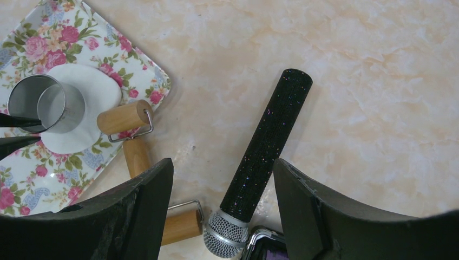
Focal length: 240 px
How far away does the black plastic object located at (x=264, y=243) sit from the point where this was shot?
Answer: 259mm
